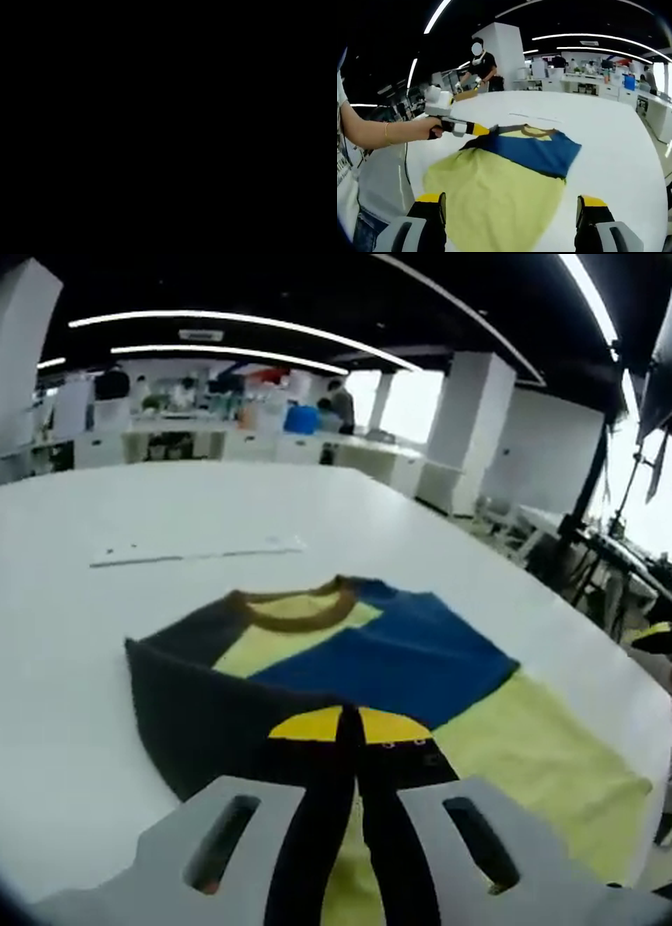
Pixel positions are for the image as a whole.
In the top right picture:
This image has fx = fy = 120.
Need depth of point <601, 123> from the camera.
15.1in from the camera.

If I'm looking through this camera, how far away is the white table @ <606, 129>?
The white table @ <606, 129> sits about 13.5in away.

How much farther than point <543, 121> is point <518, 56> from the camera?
Around 100.1in, I think.

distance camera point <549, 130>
It's 16.1in away.

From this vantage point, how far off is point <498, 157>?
Roughly 13.1in.

